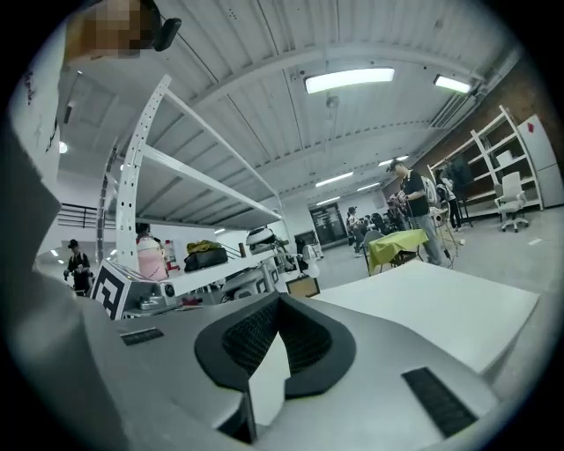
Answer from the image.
* **z offset pixel [341, 217] from pixel [308, 153]:** 211cm.
* **camera depth of pixel [368, 121]:** 208cm.
* **proximity winner pixel [346, 161] vs pixel [182, 154]:** Pixel [182, 154].
* **pixel [235, 284] depth from viewpoint:** 101cm.
* **pixel [308, 153] ↔ pixel [182, 154] distance:** 247cm.
* **real distance pixel [235, 284] to pixel [315, 129]:** 276cm.
* **est. distance pixel [368, 121] to pixel [341, 217]:** 327cm.
